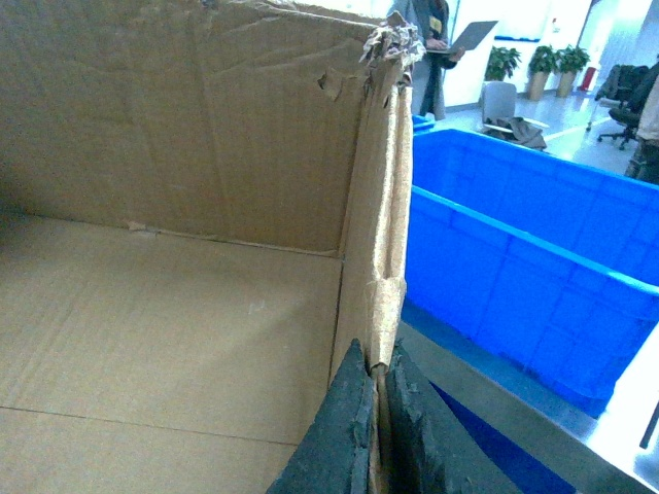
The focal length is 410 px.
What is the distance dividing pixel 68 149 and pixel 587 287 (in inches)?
17.63

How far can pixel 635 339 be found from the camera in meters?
0.383

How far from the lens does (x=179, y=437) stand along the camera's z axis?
0.244 metres

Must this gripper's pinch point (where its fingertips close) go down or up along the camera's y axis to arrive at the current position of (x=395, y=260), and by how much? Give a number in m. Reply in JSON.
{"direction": "up", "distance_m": 0.021}

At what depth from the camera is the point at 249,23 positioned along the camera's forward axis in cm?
20.2

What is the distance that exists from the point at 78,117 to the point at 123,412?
183mm

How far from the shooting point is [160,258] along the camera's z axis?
1.071ft

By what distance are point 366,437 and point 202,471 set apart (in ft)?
0.666

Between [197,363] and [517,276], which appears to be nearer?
[197,363]

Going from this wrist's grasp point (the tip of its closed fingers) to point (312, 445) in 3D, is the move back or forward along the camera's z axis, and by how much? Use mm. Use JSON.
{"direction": "back", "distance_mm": 35}

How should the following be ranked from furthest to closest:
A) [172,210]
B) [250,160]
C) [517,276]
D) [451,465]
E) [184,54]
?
[517,276], [172,210], [250,160], [184,54], [451,465]

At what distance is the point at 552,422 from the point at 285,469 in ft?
1.496

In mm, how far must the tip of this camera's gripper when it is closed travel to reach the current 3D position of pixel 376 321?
11

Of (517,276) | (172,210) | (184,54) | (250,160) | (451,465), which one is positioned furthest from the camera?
(517,276)

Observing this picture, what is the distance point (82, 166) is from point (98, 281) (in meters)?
0.085

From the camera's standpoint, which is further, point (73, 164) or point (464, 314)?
point (464, 314)

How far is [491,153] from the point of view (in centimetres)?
74.5

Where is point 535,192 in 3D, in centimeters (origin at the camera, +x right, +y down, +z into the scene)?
(35.1, -10.9, 72.2)

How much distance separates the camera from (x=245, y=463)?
23.6 centimetres

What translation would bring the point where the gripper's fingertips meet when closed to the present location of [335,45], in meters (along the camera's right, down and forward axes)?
(-0.009, -0.128, 0.105)

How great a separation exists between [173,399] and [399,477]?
218 mm

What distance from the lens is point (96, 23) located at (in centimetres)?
20.7

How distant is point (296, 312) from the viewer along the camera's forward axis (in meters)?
0.304

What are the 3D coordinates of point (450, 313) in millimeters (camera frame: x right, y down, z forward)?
(148, 75, 534)

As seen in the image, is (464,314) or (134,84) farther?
(464,314)

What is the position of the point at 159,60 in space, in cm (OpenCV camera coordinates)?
(-9.4, -10.4, 21.9)

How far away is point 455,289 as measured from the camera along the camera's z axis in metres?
0.510
